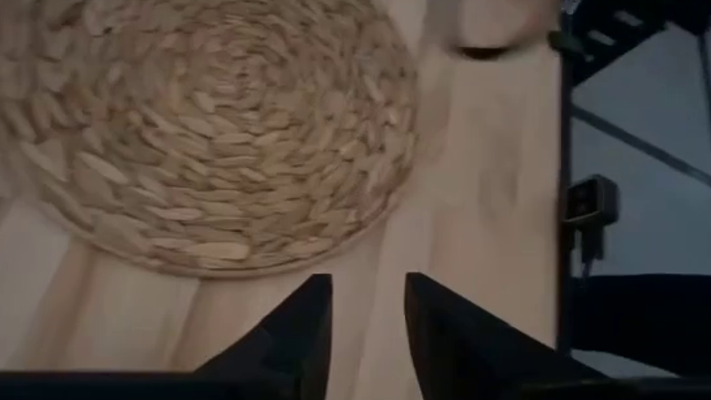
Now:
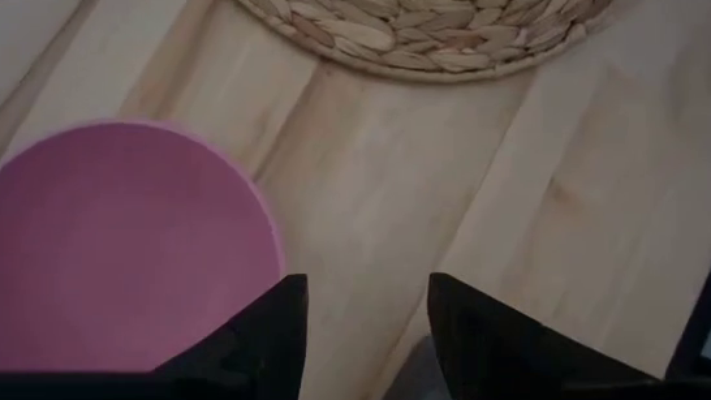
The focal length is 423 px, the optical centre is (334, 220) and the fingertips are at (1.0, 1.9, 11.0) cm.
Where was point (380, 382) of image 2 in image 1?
out of view
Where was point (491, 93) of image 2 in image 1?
[342, 263]
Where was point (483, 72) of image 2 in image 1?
[331, 251]
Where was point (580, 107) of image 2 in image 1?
[415, 252]
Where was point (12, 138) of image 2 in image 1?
out of view
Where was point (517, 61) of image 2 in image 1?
[355, 234]
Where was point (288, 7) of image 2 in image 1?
[149, 243]
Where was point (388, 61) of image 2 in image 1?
[250, 265]
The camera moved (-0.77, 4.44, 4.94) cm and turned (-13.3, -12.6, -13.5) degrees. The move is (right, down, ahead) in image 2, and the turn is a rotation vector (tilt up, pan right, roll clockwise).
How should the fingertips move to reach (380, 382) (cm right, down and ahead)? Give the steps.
Match in image 1: out of view, so can't triangulate
Estimated depth ≈ 25.6 cm
Right of the camera = (x - centre x) × depth / focal length = (380 - 334) × 25.6 / 423 = 2.8 cm
Down from the camera = (y - centre y) × depth / focal length = (382 - 220) × 25.6 / 423 = 9.8 cm
From the fingertips = (right, down, depth) - fingertips = (2.8, 9.8, 25.6) - (1.0, 1.9, 11.0) = (1.8, 7.9, 14.6) cm
Would the fingertips close on that exact spot? no
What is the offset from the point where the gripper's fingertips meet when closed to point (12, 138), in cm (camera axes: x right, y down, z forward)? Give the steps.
Match in image 1: out of view, so can't triangulate
Estimated depth ≈ 24.3 cm
Right of the camera ≈ -18.8 cm
Down from the camera ≈ -4.7 cm
From the fingertips = (right, down, depth) - fingertips = (-18.8, -4.7, 24.3) - (1.0, 1.9, 11.0) = (-19.8, -6.6, 13.3) cm
Would the fingertips close on that exact spot? no
